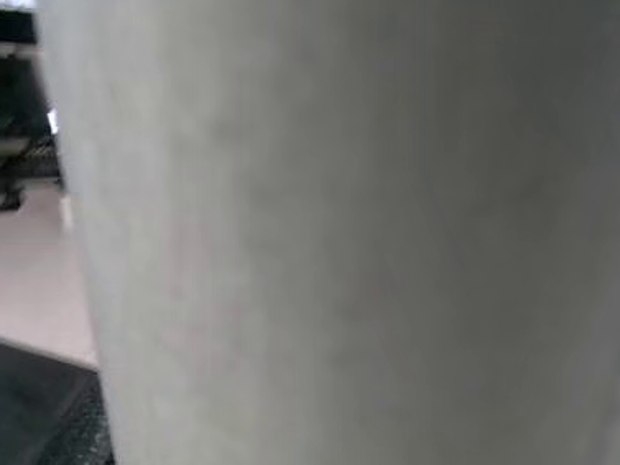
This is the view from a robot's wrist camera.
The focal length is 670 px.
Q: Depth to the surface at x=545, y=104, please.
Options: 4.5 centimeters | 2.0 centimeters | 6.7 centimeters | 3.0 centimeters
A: 4.5 centimeters
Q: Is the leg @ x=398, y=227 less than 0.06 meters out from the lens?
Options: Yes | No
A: Yes
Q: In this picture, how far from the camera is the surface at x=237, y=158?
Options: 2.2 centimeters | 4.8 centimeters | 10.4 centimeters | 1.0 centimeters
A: 4.8 centimeters
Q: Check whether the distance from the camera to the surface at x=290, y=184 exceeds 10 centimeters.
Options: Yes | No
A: No
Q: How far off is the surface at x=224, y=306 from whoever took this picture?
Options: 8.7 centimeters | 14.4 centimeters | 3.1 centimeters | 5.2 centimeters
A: 5.2 centimeters
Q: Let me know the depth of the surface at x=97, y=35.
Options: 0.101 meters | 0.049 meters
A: 0.049 meters
